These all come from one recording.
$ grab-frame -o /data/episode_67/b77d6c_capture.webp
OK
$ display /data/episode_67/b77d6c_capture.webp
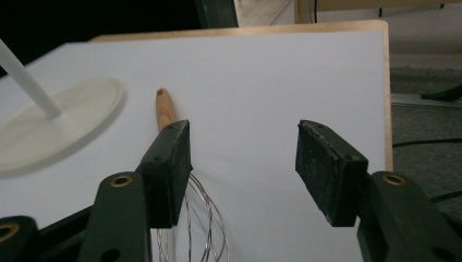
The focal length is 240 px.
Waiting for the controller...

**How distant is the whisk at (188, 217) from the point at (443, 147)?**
about 118.9 cm

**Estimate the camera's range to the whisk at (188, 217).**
about 19.0 cm

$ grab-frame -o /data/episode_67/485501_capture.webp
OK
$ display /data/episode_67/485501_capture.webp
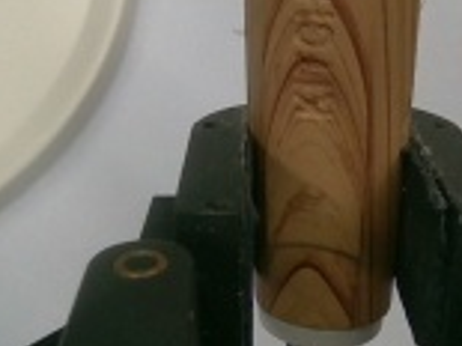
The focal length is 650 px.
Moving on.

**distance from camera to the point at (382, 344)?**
about 19.8 cm

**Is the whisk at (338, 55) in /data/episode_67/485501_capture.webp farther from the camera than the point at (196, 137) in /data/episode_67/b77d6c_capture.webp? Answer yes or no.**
no

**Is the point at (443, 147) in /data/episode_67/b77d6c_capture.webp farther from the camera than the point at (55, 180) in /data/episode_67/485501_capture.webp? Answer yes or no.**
yes

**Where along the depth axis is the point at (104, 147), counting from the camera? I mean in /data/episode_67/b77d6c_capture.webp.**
about 28.6 cm

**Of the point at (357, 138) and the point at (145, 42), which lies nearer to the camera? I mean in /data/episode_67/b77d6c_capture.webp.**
the point at (357, 138)

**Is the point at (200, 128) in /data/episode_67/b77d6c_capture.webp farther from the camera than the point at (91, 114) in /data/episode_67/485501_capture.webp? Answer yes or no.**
yes

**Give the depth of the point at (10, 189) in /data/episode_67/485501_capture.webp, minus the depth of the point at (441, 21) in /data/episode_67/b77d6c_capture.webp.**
-145.5 cm

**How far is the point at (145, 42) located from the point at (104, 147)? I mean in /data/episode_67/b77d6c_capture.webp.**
about 34.9 cm

